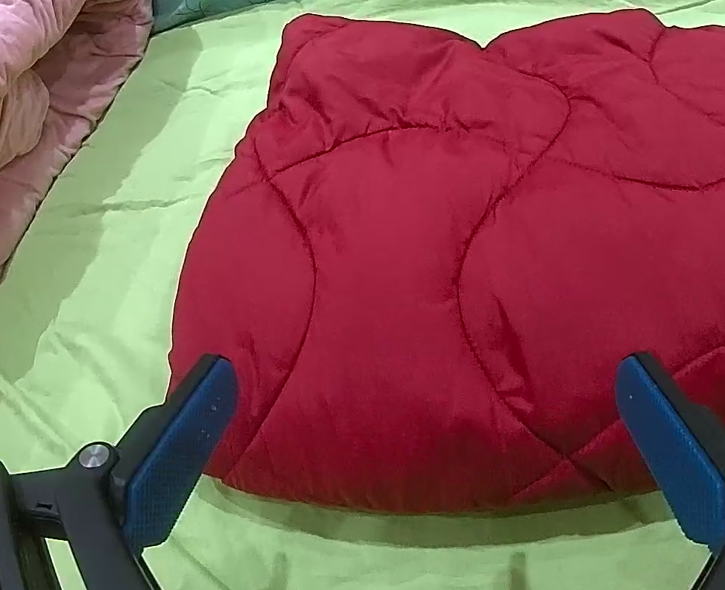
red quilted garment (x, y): (561, 258)
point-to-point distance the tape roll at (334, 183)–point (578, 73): not found
